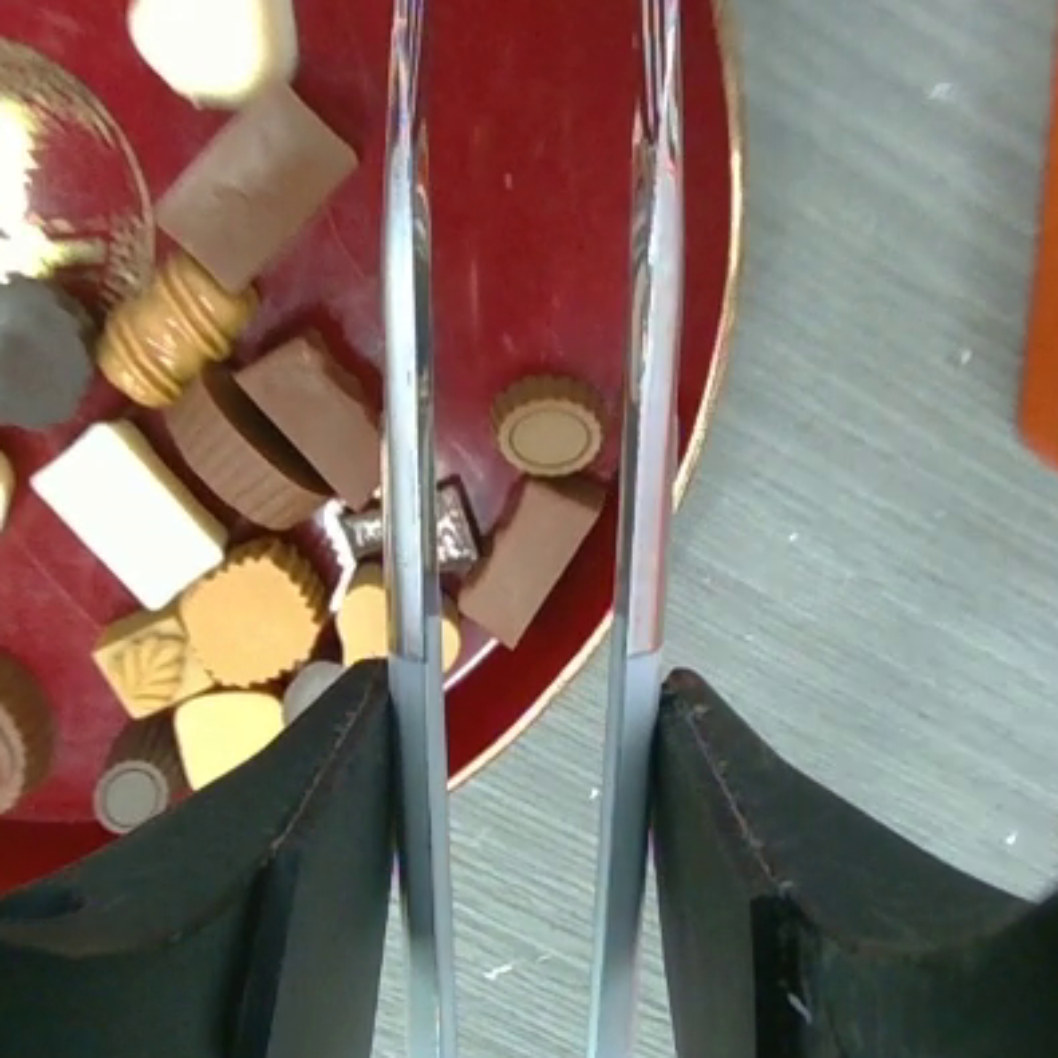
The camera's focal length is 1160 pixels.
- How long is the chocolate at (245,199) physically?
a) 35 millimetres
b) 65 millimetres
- a
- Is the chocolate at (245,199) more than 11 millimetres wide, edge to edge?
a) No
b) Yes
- b
